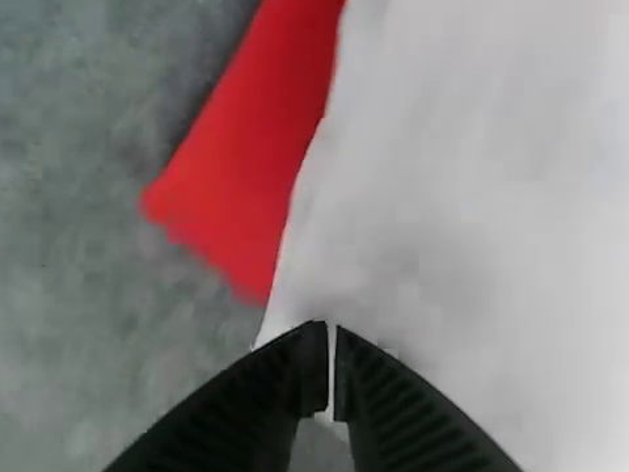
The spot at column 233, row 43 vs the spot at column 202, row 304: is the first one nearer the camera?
Yes

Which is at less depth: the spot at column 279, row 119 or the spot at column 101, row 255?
The spot at column 279, row 119 is the nearer one.

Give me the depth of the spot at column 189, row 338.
Depth: 0.185 m.

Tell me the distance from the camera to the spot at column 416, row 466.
0.090 m, roughly.

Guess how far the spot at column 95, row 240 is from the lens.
Maybe 0.173 m.

